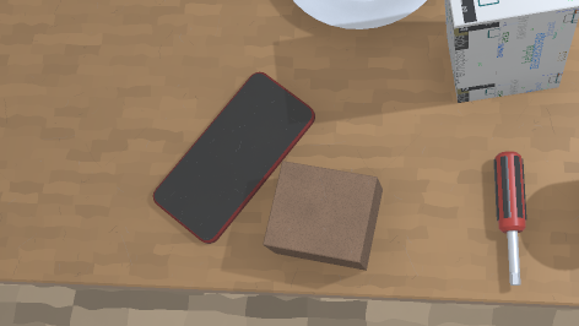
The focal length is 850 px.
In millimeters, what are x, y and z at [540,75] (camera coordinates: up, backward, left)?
(75, -702, -212)

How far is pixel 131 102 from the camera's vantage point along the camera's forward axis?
2.681 feet

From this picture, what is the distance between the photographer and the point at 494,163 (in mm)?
714

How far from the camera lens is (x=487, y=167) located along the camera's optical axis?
0.730 m

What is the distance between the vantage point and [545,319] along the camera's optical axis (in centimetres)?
153.8

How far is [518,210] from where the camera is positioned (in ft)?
2.271

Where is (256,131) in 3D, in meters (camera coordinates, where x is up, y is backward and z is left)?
(0.028, -0.775, 0.029)

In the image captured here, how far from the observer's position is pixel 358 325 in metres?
1.609

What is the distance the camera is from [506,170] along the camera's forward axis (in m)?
0.702

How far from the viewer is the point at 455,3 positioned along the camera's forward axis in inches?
23.50

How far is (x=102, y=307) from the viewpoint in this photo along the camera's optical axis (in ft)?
5.659
